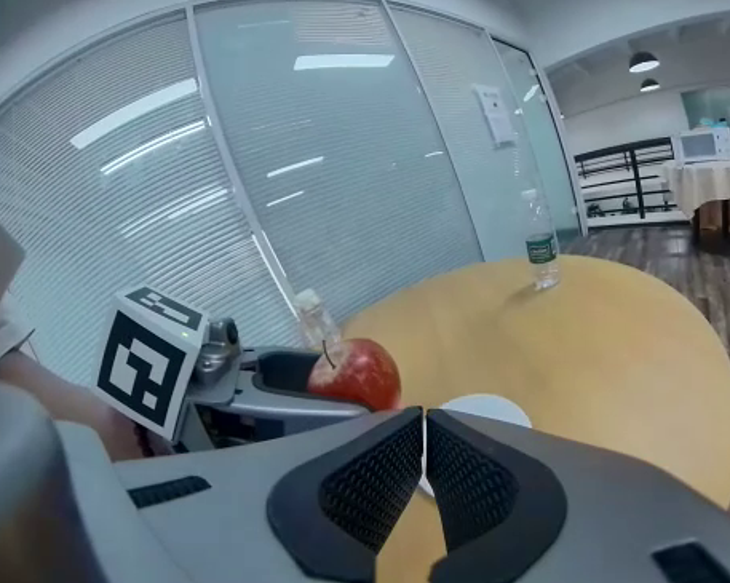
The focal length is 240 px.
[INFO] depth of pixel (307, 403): 15.1 centimetres
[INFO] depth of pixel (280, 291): 92.7 centimetres
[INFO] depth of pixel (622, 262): 123.9 centimetres
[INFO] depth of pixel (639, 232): 139.4 centimetres
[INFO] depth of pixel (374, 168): 102.5 centimetres
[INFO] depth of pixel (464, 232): 126.2 centimetres
